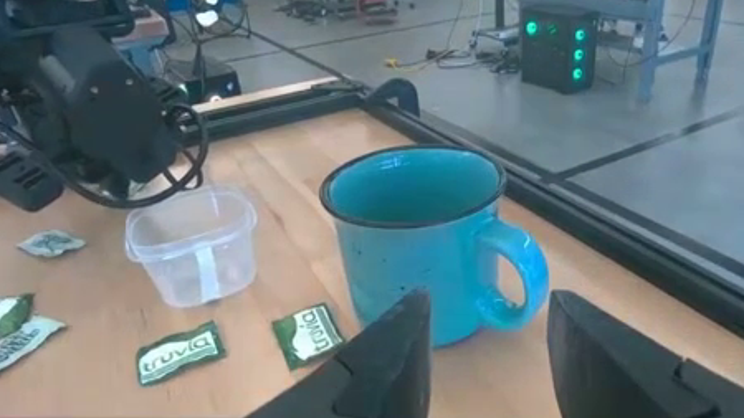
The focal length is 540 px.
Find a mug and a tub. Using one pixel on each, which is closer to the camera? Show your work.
Mug: pixel (417, 245), depth ≈ 29.5 cm
Tub: pixel (190, 245), depth ≈ 35.8 cm
Depths: 29.5 < 35.8
Answer: mug
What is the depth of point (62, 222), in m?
0.523
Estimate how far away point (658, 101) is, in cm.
323.4
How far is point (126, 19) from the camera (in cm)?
40.2
